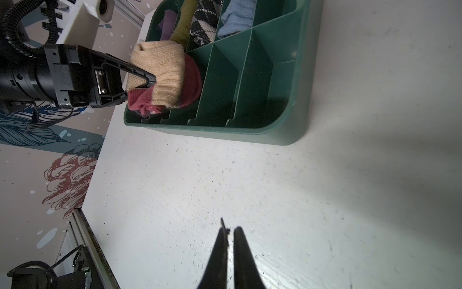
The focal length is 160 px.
Only counting the approach direction, the dark green plastic divider tray at pixel (257, 65) is forward of the fingertip plane by 15 cm.
Only counting the approach direction, the tan sock at pixel (157, 56) is forward of the fingertip plane by 18 cm.
The side of the gripper that the tan sock at pixel (157, 56) is on is the left.
